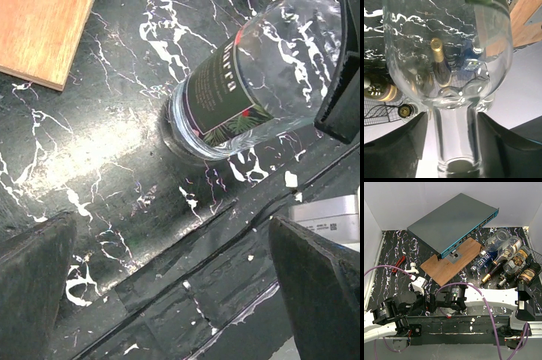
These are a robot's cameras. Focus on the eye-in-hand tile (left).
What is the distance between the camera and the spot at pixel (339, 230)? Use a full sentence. Seen from the camera, the spot at pixel (339, 230) lies at a depth of 14.4 centimetres.
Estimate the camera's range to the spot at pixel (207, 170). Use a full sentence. Looking through the camera, the spot at pixel (207, 170) is about 34.8 centimetres away.
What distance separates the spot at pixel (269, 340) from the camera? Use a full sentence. The range from the camera to the spot at pixel (269, 340) is 33.6 centimetres.
